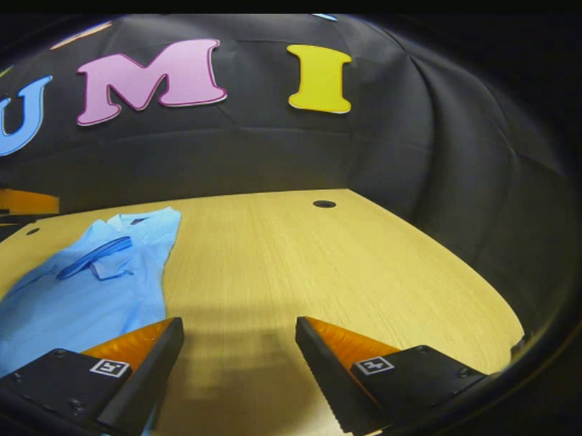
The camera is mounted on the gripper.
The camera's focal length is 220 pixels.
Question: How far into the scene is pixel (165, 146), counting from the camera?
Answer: About 45.2 cm.

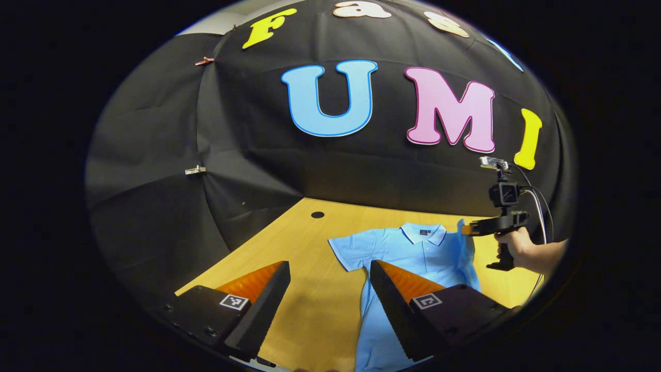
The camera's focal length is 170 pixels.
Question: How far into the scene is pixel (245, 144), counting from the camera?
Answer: About 60.9 cm.

